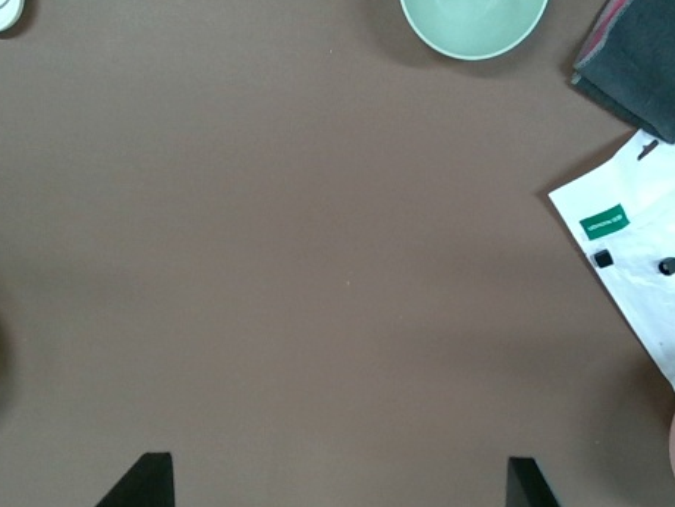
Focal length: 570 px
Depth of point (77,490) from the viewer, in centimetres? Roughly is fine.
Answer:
I'd say 63 centimetres.
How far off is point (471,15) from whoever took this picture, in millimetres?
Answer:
Looks like 478 millimetres.
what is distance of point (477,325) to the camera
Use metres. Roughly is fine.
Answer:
Close to 0.56 metres.
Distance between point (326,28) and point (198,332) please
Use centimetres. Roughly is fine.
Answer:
Approximately 31 centimetres.
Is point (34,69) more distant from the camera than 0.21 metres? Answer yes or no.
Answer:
yes
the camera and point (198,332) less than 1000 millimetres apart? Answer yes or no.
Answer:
yes
